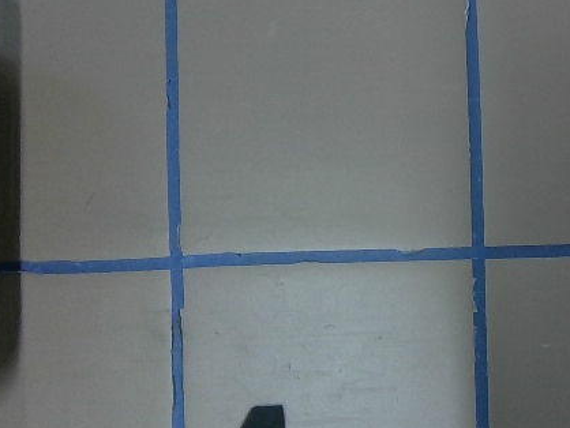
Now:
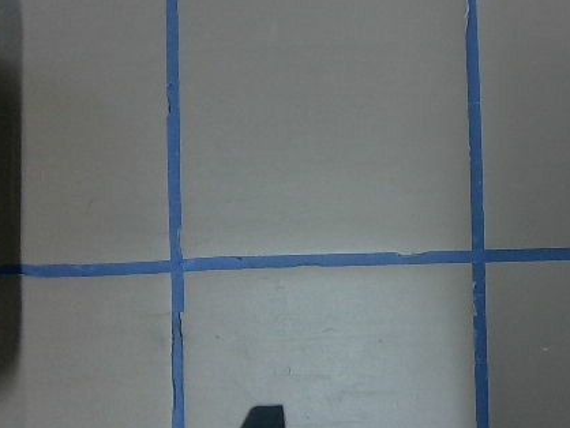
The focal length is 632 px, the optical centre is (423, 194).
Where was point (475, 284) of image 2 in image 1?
[475, 280]
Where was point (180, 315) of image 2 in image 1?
[180, 312]
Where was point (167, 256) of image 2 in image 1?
[166, 253]
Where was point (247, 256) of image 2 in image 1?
[246, 253]
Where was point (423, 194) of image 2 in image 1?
[423, 190]
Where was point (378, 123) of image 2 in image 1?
[378, 119]
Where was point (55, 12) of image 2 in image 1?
[53, 9]
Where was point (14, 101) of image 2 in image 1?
[13, 98]
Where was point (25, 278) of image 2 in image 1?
[24, 275]
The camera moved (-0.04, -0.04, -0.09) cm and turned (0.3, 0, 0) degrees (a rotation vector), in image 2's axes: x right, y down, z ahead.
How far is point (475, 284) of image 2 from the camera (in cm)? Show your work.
In image 1: (475, 280)
Lens distortion: small
With the camera's turn undone = (475, 280) rotated by (-0.3, 0, 0) degrees = (475, 283)
Disparity in y = 283 − 284 = -1 px, too small to triangulate
Estimated depth ≈ 49.9 cm
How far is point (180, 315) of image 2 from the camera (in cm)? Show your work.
In image 1: (180, 312)
Lens distortion: small
With the camera's turn undone = (180, 312) rotated by (-0.3, 0, 0) degrees = (180, 315)
Disparity in x = 180 − 180 = 0 px, too small to triangulate
Estimated depth ≈ 50.5 cm
